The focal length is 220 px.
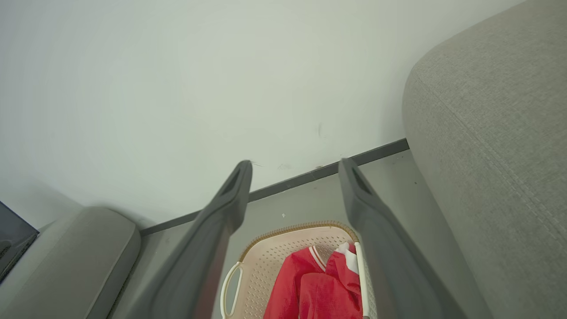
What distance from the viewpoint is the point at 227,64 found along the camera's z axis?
0.512 meters

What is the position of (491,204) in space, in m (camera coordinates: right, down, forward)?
(0.195, 0.044, 0.198)

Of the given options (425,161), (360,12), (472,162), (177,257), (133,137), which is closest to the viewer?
(177,257)

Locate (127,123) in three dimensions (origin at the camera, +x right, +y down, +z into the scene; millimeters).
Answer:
(-474, -105, 656)

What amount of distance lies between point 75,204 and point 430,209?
4.712 feet

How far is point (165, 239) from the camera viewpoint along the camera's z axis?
1003 mm

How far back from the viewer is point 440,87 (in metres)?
0.288

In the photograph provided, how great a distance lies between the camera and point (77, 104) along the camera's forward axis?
620 millimetres

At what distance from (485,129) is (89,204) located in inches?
54.78

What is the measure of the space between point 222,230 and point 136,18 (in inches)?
22.99

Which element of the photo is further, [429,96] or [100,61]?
[100,61]

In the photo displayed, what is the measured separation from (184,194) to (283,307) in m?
0.616

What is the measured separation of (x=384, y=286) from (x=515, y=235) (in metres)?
0.203

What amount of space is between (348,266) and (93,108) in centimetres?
79.1

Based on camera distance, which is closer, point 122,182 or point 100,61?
point 100,61

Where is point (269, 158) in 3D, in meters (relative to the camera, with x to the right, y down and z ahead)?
(-0.045, 0.004, 0.713)

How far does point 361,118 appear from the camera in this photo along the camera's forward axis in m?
0.583

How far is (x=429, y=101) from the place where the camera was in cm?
30.5

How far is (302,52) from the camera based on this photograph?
1.578ft

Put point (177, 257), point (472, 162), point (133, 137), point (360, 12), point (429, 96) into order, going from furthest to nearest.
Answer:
point (133, 137) → point (360, 12) → point (429, 96) → point (472, 162) → point (177, 257)

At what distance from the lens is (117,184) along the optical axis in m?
0.865

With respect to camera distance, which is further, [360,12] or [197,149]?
[197,149]

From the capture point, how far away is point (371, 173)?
658 mm
